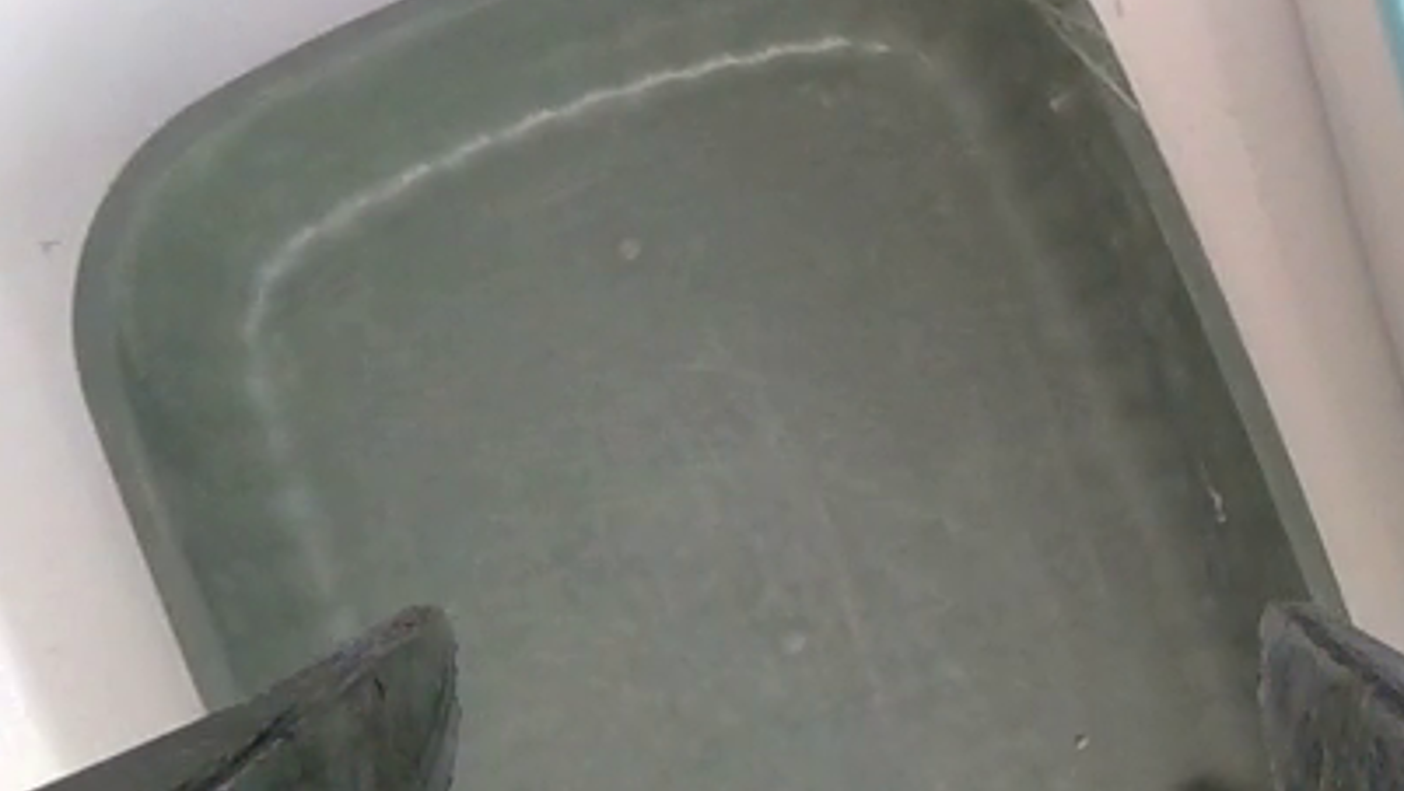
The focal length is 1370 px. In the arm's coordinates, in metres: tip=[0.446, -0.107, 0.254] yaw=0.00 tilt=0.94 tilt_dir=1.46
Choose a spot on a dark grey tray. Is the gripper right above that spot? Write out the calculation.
Dark grey tray: at (705, 302)
Spot straight below the gripper: (733, 586)
Gap right in the image ≈ -0.008 m
Gap up in the image ≈ 0.079 m
Image right, in the arm's axes = (cos(yaw), sin(yaw)) = (cos(0.00), sin(0.00)) = (1.000, 0.000)
Image up, in the arm's axes = (-sin(yaw), cos(yaw)) = (0.000, 1.000)
Move = gap right × image right + gap up × image up = -0.008 × (1.000, 0.000) + 0.079 × (0.000, 1.000) = (-0.008, 0.079) m
Goal = tip + move = (0.446, -0.107) + (-0.008, 0.079) = (0.438, -0.028) m
Length of the move = √((-0.008)² + 0.079²) = 0.079 m
Lined up (within 0.02 m)? 0.079 ≥ 0.02, so no
